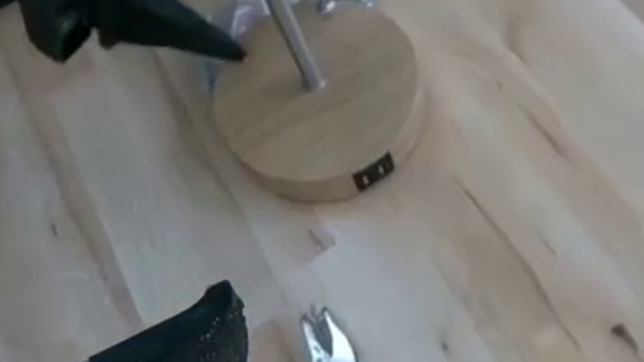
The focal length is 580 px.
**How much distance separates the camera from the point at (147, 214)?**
The point at (147, 214) is at a depth of 41.4 centimeters.

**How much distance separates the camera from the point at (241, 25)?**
The point at (241, 25) is at a depth of 45.0 centimeters.

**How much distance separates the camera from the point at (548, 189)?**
The point at (548, 189) is at a depth of 35.2 centimeters.

